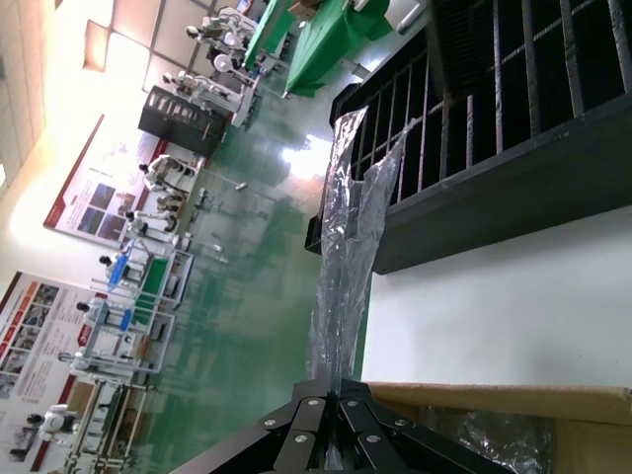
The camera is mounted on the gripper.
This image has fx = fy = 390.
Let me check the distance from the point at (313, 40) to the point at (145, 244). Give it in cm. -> 535.8
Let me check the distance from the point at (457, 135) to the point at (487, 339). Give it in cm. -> 26.5
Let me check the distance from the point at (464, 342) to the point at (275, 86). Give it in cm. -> 578.5
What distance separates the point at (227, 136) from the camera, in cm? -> 733.4
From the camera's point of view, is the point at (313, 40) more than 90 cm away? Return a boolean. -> True
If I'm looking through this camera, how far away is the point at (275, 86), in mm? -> 5740
